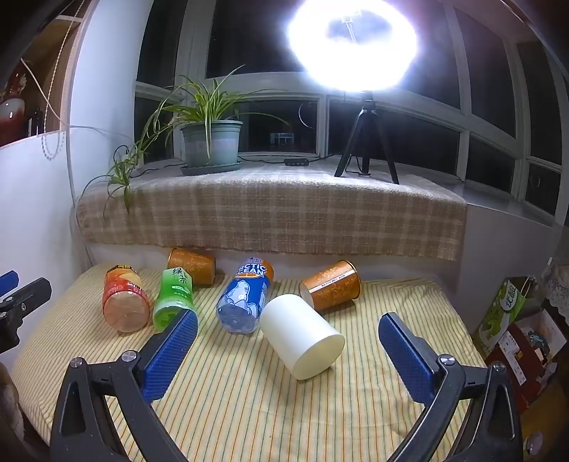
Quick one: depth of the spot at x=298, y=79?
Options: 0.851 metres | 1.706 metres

0.851 metres

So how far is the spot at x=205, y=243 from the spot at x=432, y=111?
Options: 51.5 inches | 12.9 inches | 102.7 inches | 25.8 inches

51.5 inches

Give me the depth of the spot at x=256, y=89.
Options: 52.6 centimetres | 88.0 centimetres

88.0 centimetres

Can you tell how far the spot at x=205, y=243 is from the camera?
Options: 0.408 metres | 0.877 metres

0.408 metres

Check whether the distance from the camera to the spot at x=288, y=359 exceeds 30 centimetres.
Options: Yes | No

No

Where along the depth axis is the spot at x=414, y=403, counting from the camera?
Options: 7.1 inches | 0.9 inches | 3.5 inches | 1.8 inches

7.1 inches

